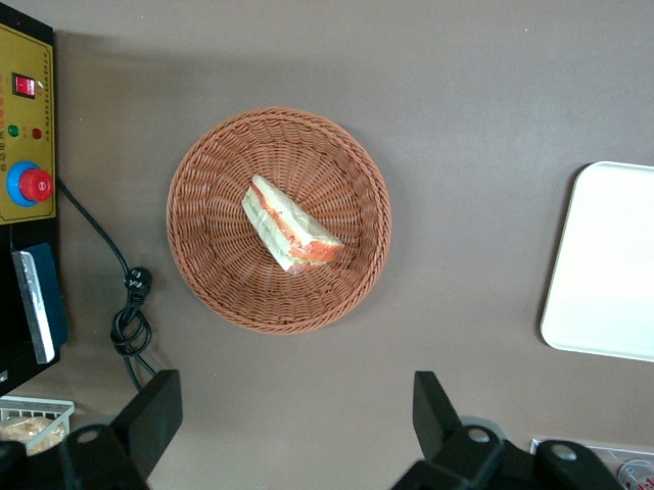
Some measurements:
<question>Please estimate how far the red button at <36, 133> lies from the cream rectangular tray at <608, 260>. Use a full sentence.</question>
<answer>The real-world distance between the red button at <36, 133> and the cream rectangular tray at <608, 260> is approximately 30.9 inches.</answer>
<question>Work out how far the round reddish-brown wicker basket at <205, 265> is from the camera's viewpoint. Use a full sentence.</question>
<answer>The distance between the camera and the round reddish-brown wicker basket at <205, 265> comes out to 21.7 inches.</answer>
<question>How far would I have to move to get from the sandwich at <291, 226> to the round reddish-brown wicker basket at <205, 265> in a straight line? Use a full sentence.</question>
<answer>The distance separating the sandwich at <291, 226> and the round reddish-brown wicker basket at <205, 265> is roughly 6.6 inches.</answer>
